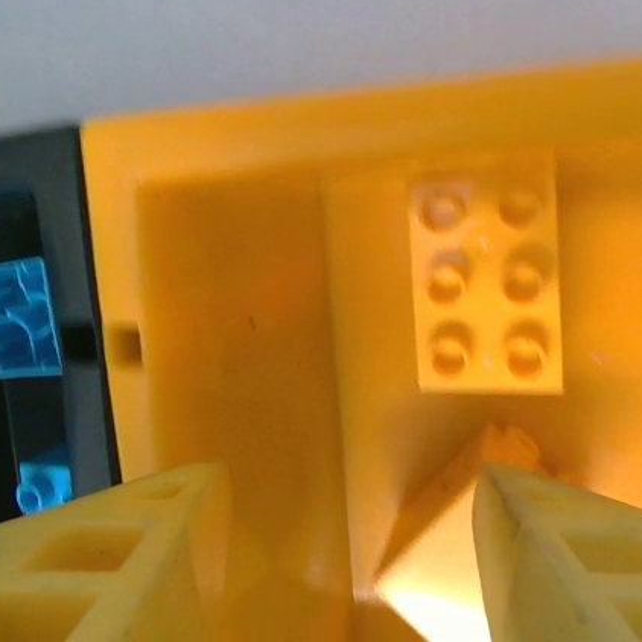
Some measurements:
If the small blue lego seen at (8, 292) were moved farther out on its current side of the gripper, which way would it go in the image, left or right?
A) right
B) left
B) left
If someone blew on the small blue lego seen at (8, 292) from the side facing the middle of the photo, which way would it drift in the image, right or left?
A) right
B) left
B) left
